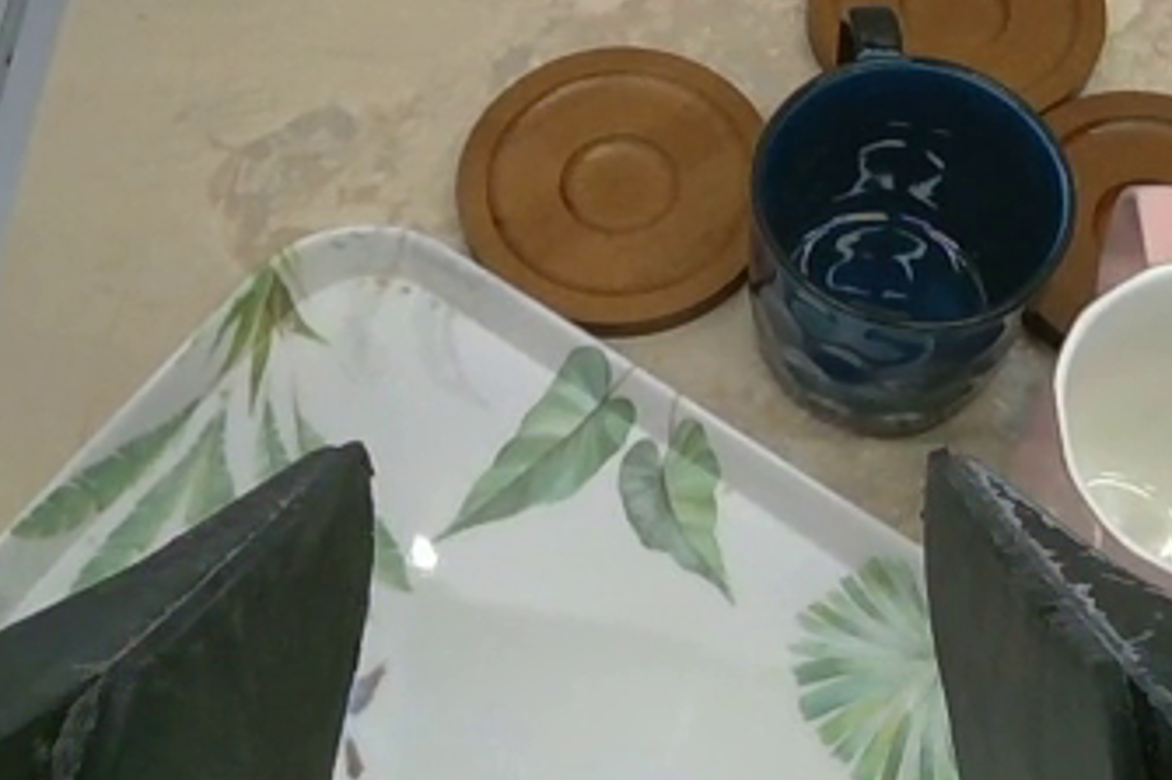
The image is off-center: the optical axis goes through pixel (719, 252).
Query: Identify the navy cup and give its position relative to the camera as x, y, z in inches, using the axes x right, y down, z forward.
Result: 2.4, -0.8, 16.7
